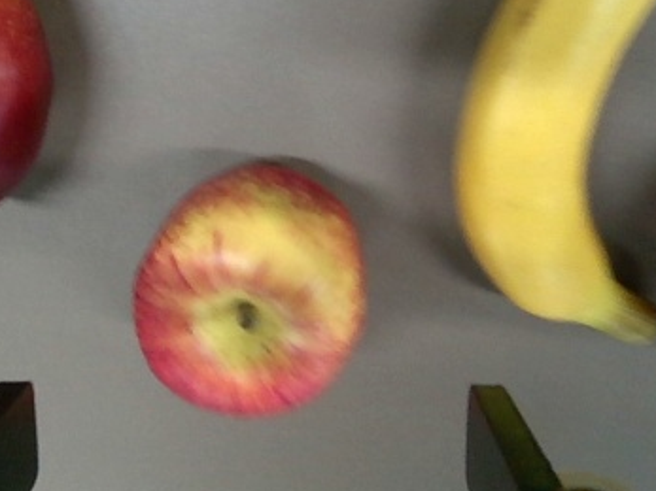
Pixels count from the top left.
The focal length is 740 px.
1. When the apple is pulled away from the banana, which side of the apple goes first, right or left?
left
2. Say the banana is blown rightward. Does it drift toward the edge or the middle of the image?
the edge
